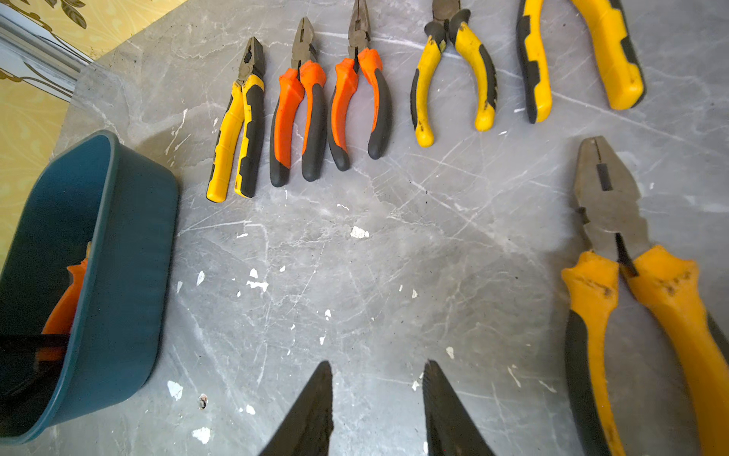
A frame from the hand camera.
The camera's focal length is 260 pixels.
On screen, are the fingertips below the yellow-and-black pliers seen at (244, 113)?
Yes.
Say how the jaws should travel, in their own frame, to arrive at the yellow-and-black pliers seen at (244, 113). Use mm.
Travel 138mm left, 70mm up and 231mm forward.
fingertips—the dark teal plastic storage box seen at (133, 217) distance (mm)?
Something like 254mm.
